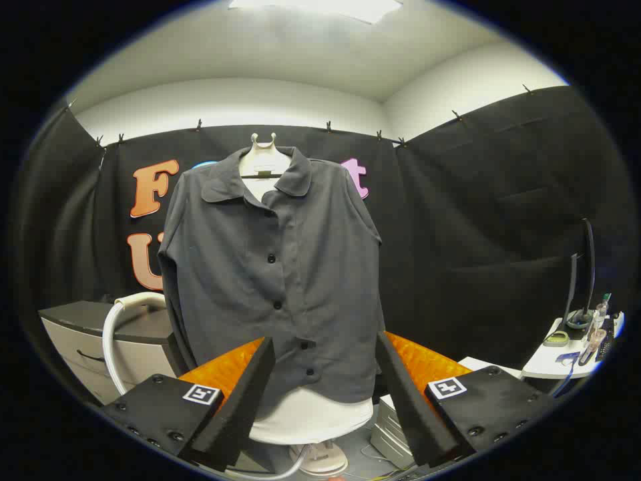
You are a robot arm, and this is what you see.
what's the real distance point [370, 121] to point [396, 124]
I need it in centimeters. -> 26.0
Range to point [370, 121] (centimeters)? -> 173.3
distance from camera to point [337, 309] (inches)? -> 16.6
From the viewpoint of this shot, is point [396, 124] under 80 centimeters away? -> no
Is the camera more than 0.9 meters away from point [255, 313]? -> no
